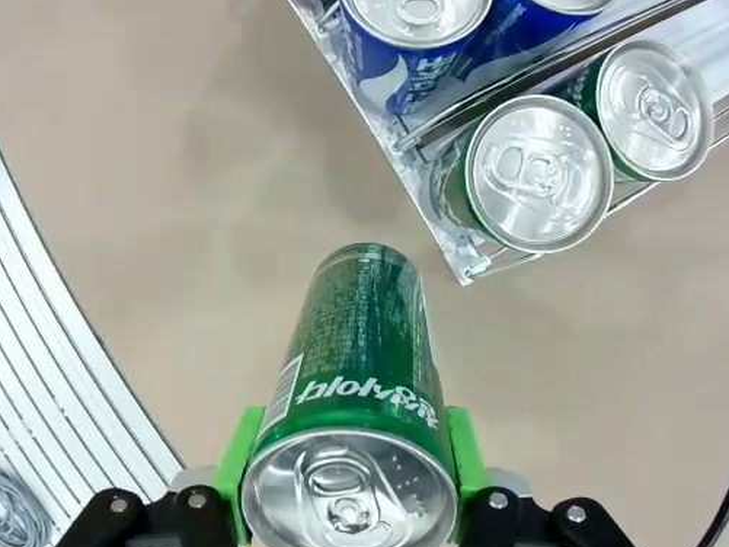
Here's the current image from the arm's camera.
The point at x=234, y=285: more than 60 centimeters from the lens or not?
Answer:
No
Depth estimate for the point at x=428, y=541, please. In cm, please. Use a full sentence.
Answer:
Measured from the camera, the point at x=428, y=541 is 11.0 centimeters away.
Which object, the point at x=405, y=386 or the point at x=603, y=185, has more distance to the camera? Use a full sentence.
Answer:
Of the point at x=405, y=386 and the point at x=603, y=185, the more distant from the viewpoint is the point at x=603, y=185.
